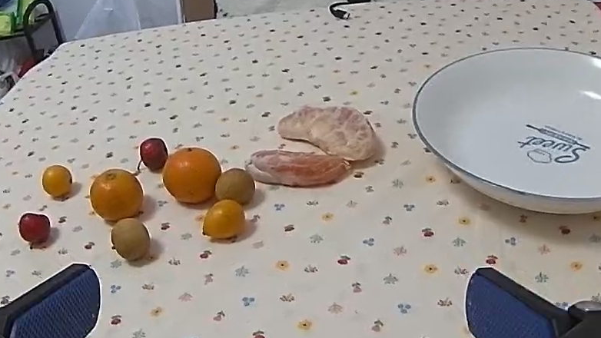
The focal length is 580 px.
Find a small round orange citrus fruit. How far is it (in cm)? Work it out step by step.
Position in the image: (188, 175)
Endpoints: (181, 202), (199, 147)
Apparent size = sqrt((199 - 181)^2 + (202 - 147)^2) = 58 px
Actual size ≈ 4.1 cm
Distance from the camera = focal length * actual size / apparent size = 580 * 4.1 / 58 = 41.0 cm
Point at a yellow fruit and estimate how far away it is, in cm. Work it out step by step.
Position in the image: (116, 196)
Endpoints: (90, 203), (141, 186)
Apparent size = sqrt((141 - 90)^2 + (203 - 186)^2) = 54 px
Actual size ≈ 3.9 cm
Distance from the camera = focal length * actual size / apparent size = 580 * 3.9 / 54 = 41.9 cm
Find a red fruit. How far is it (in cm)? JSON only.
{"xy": [34, 227], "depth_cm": 38.9}
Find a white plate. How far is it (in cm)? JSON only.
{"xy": [547, 130], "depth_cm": 41.5}
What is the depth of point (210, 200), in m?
0.415
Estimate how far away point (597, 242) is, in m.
0.315
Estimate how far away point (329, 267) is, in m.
0.340
